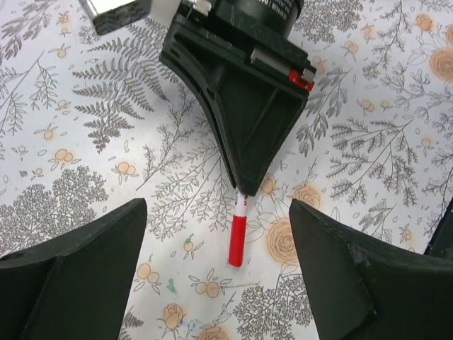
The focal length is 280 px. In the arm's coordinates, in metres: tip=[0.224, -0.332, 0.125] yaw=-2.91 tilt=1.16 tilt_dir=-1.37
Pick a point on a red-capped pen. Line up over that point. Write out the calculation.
Red-capped pen: at (239, 217)
Going straight down, the gripper lands at: (212, 224)
Error right in the picture ≈ 0.019 m
Error up in the picture ≈ 0.003 m
Picture right, in the arm's axes = (cos(yaw), sin(yaw)) = (cos(-2.91), sin(-2.91)) = (-0.973, -0.230)
Picture up, in the arm's axes = (-sin(yaw), cos(yaw)) = (0.230, -0.973)
Move = error right × picture right + error up × picture up = 0.019 × (-0.973, -0.230) + 0.003 × (0.230, -0.973) = (-0.018, -0.007) m
New position = tip + move = (0.224, -0.332) + (-0.018, -0.007) = (0.206, -0.339) m
Distance to move = √((-0.018)² + (-0.007)²) = 0.019 m
Lined up before moving (within 0.02 m)? 0.019 < 0.02, so yes
